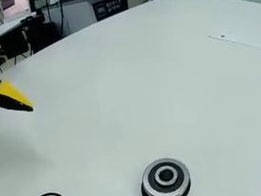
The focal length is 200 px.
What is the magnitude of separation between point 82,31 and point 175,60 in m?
0.424

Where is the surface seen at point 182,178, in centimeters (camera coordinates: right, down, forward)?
(4.7, 6.5, 15.8)

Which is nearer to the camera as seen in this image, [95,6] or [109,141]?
[109,141]

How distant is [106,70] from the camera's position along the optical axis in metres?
0.381

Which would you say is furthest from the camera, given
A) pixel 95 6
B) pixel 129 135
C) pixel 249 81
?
pixel 95 6

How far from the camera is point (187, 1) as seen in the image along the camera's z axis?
2.756 ft

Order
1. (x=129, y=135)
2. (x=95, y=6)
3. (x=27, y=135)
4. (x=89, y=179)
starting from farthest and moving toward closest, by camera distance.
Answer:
1. (x=95, y=6)
2. (x=27, y=135)
3. (x=129, y=135)
4. (x=89, y=179)

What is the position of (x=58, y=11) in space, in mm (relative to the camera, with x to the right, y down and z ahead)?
(-808, -1081, 2212)

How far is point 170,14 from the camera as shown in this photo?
655 millimetres

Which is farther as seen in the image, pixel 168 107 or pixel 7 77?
pixel 7 77

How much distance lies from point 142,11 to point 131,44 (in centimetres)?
35.4

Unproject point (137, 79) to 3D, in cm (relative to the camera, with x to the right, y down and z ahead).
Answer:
(1.2, -3.1, 33.7)

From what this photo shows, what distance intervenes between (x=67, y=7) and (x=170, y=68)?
2178mm

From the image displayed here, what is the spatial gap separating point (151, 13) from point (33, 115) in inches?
23.45

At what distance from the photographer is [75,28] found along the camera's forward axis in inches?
89.57

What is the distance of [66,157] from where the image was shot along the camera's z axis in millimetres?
219

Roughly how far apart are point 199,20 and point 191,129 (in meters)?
0.453

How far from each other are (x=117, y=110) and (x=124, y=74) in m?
0.100

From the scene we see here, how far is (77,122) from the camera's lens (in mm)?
269

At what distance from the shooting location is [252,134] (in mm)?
204

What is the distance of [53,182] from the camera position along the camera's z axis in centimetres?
19.0

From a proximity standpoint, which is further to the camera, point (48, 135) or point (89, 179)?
point (48, 135)

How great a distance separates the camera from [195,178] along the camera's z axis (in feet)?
0.575
